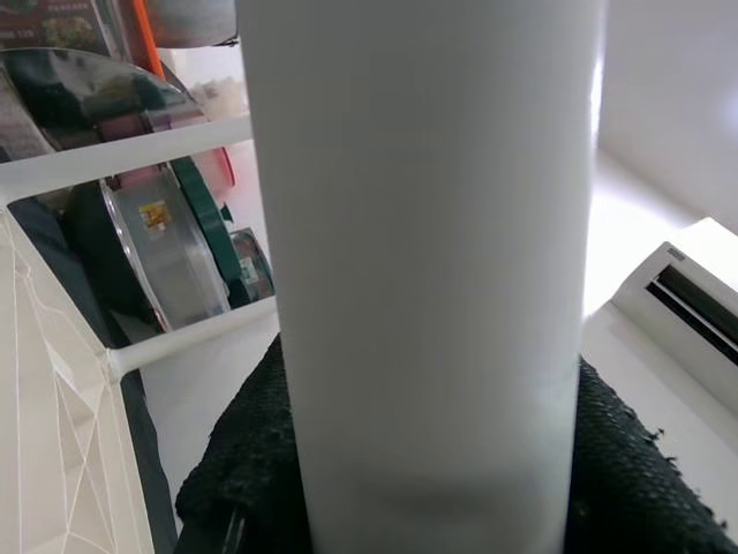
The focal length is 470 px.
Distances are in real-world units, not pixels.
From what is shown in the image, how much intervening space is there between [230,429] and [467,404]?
3.2 centimetres

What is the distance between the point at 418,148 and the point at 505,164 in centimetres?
1.1

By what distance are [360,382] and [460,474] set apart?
0.02 meters

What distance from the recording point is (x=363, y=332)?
0.06 m

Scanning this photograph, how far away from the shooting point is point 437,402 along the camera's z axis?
5.9cm

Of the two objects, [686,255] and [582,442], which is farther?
[686,255]

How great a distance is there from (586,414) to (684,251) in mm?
998

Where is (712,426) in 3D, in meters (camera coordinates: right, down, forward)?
(0.648, 0.276, 0.877)

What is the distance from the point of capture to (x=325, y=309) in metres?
0.06

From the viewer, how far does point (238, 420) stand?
0.213 ft

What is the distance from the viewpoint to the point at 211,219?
0.79 metres

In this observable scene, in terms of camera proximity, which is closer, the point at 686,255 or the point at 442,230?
the point at 442,230

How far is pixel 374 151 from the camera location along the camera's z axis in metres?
0.05

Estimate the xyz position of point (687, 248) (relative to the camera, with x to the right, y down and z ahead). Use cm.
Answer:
(61.2, -6.3, 89.1)

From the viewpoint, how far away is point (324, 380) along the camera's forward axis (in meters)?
0.06

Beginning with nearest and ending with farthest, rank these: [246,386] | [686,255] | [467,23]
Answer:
[467,23] < [246,386] < [686,255]

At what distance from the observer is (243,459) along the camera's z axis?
60 millimetres

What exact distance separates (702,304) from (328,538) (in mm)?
1035

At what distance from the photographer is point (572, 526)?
0.06m

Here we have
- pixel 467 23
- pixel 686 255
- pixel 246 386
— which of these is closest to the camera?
pixel 467 23

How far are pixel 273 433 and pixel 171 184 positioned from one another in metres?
0.82

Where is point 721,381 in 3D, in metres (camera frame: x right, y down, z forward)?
(0.673, 0.193, 0.888)

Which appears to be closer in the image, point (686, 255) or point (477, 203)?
point (477, 203)
